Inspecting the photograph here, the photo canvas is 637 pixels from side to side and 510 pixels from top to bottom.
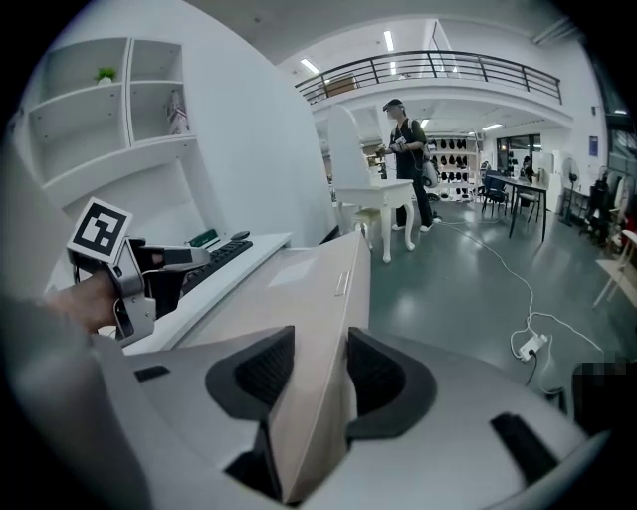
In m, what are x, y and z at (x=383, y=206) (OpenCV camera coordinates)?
(0.542, -0.430, 1.248)

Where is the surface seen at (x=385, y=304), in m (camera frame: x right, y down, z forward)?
(0.476, 0.373, 1.058)

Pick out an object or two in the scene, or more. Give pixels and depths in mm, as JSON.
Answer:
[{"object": "folder", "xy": [309, 328], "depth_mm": 120}]

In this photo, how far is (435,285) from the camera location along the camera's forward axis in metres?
1.083

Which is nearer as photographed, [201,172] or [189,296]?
[189,296]

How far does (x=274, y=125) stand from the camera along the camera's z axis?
0.990 meters

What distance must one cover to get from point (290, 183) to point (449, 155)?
4.110 m

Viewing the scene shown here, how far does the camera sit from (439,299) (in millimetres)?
960

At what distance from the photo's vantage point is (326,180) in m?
2.142

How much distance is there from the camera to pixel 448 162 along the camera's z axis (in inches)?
108.83

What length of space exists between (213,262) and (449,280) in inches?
63.42

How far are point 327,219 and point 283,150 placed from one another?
46.48 inches

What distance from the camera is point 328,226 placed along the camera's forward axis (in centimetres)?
219.4

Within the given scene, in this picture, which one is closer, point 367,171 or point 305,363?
point 305,363

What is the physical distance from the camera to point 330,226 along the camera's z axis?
2283 millimetres

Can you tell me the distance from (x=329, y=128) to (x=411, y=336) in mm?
2012

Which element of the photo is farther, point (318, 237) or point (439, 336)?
point (318, 237)

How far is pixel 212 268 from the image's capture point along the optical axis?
38.5 centimetres
